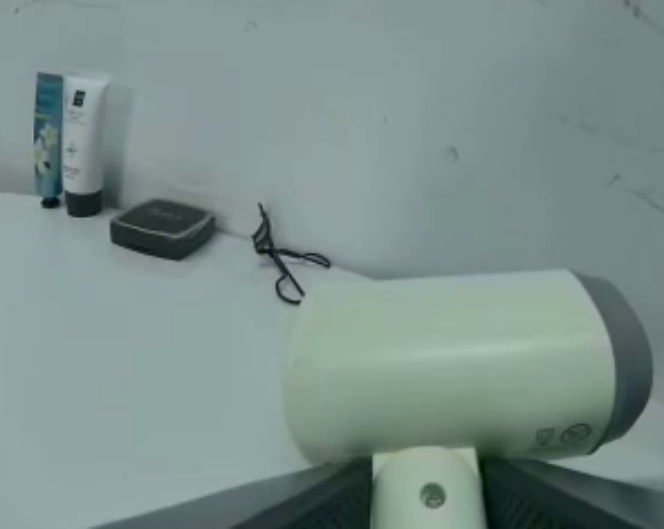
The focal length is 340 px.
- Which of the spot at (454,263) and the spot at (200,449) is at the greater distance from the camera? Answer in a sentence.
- Of the spot at (454,263) and the spot at (200,449), the more remote from the camera is the spot at (454,263).
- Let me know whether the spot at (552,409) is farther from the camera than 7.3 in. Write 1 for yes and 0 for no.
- 0
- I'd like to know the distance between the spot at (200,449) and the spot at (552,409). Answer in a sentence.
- A string stretched from the spot at (200,449) to the spot at (552,409) would measure 5.5 in.
